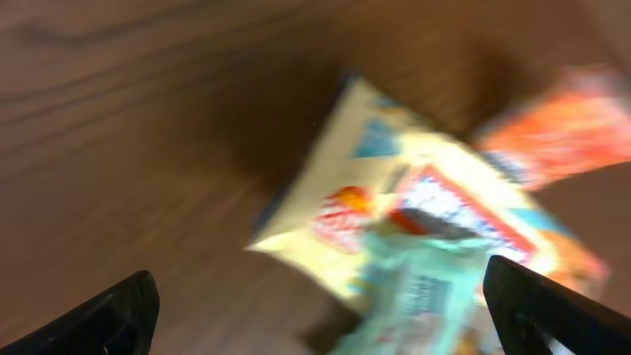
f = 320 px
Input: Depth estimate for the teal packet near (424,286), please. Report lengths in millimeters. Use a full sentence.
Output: The depth of the teal packet near (424,286) is 195 mm.
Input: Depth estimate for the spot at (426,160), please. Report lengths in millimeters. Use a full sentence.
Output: The depth of the spot at (426,160) is 202 mm.
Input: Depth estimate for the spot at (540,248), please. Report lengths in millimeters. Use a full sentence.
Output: The depth of the spot at (540,248) is 213 mm.
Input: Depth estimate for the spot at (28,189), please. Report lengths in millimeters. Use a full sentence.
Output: The depth of the spot at (28,189) is 199 mm.
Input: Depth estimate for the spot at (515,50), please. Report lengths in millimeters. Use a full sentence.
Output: The depth of the spot at (515,50) is 246 mm.
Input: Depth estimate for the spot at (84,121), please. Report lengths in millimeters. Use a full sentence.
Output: The depth of the spot at (84,121) is 208 mm.
